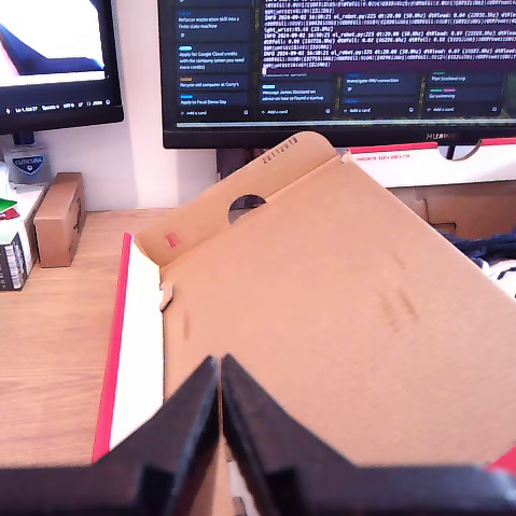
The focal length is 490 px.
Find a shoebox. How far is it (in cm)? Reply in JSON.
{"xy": [378, 335], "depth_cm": 25.4}
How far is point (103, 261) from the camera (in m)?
0.523
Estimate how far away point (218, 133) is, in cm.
50.3
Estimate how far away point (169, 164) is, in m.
0.638
